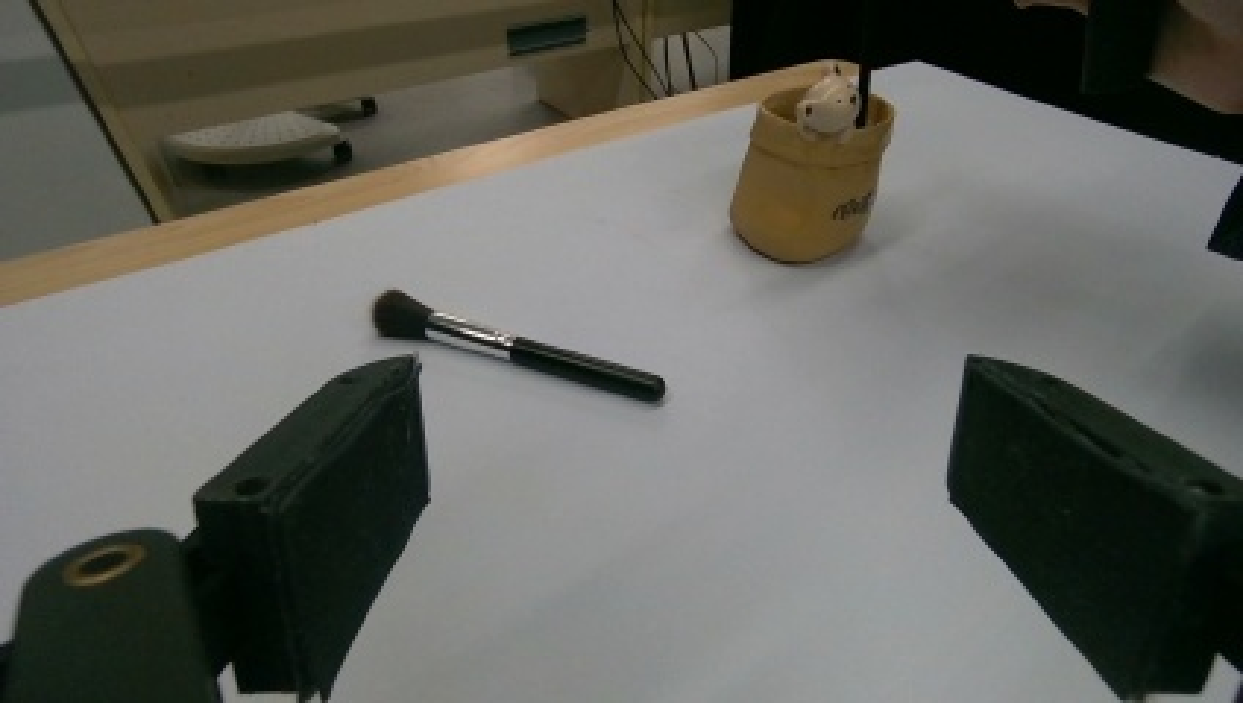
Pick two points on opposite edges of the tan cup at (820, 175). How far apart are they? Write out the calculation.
True size ≈ 7.2 cm
Edges: (746, 157), (874, 189)
Size in pixels = sqrt((874 - 746)^2 + (189 - 157)^2) = 132 px
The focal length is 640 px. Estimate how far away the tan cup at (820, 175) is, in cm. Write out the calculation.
Depth = focal length * true size / size in pixels = 640 * 7.2 / 132 = 34.9 cm
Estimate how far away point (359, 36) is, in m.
1.319
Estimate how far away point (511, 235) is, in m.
0.388
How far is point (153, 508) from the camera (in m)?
0.239
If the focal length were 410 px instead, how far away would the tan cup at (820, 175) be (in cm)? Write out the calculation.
Depth = focal length * true size / size in pixels = 410 * 7.2 / 132 = 22.4 cm
